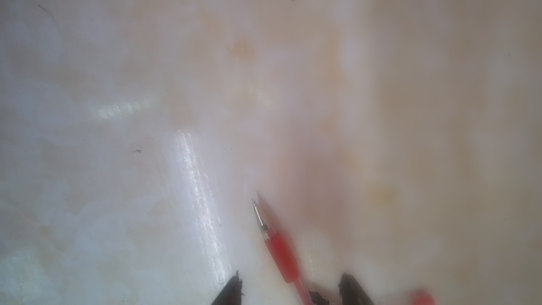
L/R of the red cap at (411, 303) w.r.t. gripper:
right
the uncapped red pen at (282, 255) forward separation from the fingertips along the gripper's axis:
0.029 m
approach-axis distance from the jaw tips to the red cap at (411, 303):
0.026 m
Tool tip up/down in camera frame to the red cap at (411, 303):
down
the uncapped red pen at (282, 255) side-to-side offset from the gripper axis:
0.004 m left
